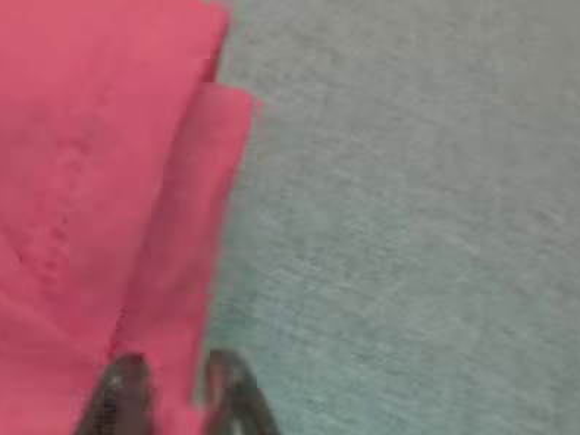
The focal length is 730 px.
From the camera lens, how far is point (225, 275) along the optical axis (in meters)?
0.130

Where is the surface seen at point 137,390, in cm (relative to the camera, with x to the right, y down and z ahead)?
(-1.9, 2.2, 9.0)

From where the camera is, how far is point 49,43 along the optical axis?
123mm

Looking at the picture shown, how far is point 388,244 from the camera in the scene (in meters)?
0.148

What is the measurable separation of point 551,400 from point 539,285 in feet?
0.080

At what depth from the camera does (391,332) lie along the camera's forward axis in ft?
0.454

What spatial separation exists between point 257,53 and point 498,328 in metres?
0.074

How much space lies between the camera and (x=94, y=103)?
11.8 cm

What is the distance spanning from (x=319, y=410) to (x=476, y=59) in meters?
0.100

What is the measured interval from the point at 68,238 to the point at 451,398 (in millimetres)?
76

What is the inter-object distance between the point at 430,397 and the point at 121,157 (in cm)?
7.1

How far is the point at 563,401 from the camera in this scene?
0.147 metres

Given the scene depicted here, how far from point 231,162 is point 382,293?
39 mm

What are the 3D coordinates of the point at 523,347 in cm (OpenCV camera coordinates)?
(4.5, 2.6, 15.0)

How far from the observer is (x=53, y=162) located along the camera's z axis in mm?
113

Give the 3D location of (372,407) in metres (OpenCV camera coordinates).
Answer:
(0.015, 0.034, 0.130)

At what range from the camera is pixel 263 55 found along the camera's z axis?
15.9 cm

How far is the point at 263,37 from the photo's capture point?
0.531 feet
